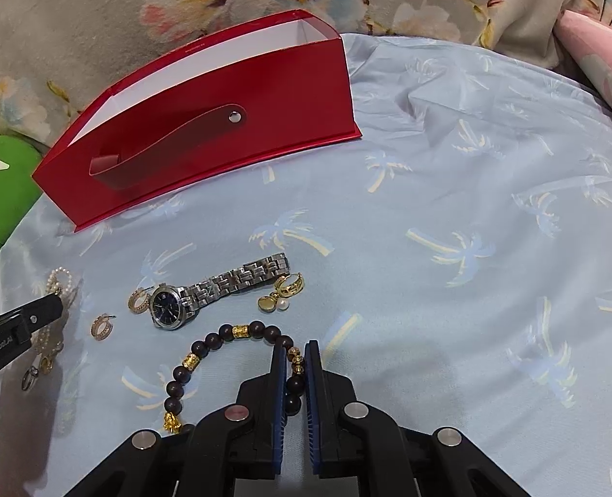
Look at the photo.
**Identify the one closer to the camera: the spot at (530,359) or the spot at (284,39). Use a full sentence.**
Between the spot at (530,359) and the spot at (284,39), the one that comes first in depth is the spot at (530,359).

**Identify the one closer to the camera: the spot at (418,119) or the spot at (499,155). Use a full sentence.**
Between the spot at (418,119) and the spot at (499,155), the one that comes first in depth is the spot at (499,155).

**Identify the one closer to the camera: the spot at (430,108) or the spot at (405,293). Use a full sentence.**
Between the spot at (430,108) and the spot at (405,293), the one that comes first in depth is the spot at (405,293).

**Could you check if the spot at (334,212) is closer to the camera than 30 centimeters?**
yes

